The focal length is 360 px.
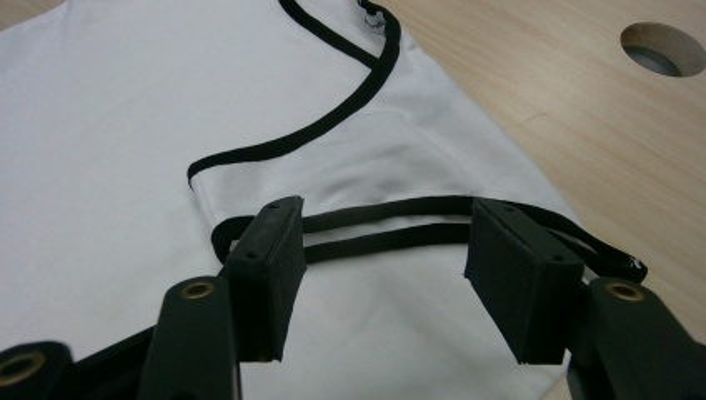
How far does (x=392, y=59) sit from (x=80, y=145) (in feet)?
0.568

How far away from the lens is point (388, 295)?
0.149 meters

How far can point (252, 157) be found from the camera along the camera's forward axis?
180 mm

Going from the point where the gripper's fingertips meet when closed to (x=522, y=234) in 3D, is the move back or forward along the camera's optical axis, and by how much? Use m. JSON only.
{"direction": "back", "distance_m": 0.034}

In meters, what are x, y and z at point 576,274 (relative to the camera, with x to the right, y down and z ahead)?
(0.042, 0.014, 0.068)

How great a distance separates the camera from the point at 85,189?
170mm

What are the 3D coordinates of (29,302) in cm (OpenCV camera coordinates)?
(-13.1, 4.1, 14.5)

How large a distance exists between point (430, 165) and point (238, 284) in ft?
0.433

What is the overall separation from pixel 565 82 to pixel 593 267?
12.0 centimetres

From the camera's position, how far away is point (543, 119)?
197mm

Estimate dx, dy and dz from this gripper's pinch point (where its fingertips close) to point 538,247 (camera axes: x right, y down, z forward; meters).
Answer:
(0.029, 0.003, -0.039)

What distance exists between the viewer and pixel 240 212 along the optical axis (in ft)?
0.547

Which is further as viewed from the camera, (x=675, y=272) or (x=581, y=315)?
(x=675, y=272)

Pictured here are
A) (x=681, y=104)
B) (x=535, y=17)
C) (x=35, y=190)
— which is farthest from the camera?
(x=535, y=17)

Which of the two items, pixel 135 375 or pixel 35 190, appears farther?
pixel 35 190

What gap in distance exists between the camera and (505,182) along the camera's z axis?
0.177 m

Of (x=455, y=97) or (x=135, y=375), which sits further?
(x=455, y=97)

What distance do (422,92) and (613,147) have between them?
0.104 metres

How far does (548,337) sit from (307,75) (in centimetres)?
18.1

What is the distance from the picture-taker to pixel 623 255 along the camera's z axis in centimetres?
14.8

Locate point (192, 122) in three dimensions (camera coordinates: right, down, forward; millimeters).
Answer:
(-84, -41, 190)

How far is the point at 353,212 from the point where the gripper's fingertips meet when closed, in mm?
52

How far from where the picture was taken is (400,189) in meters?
0.174

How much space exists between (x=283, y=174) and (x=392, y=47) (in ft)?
0.344

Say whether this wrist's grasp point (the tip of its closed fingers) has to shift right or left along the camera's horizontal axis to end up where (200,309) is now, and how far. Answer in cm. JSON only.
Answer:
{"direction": "left", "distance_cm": 3.4}

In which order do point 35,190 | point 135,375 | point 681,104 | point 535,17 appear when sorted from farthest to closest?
point 535,17 → point 681,104 → point 35,190 → point 135,375

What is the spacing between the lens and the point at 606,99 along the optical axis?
20.5cm
